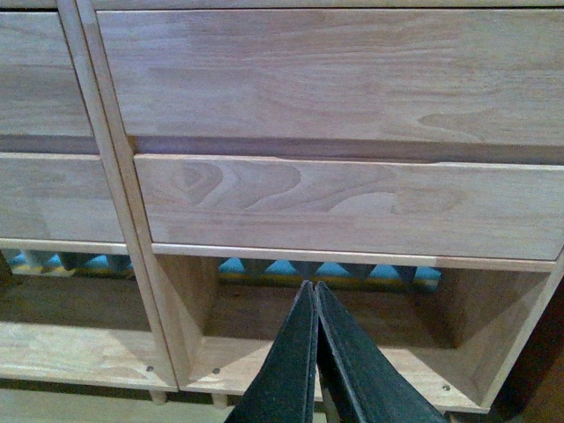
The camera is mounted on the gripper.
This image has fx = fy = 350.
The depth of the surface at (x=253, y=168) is 0.414 m.
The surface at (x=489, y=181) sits 0.398 m from the camera.
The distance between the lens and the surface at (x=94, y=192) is 0.449 m.
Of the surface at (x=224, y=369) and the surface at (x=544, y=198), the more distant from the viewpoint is the surface at (x=224, y=369).
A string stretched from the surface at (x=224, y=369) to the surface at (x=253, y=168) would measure 0.452 m.
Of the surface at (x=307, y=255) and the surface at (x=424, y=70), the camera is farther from the surface at (x=307, y=255).
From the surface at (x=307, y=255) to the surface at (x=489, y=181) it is 0.235 m.
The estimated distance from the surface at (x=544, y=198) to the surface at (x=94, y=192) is 0.548 m.
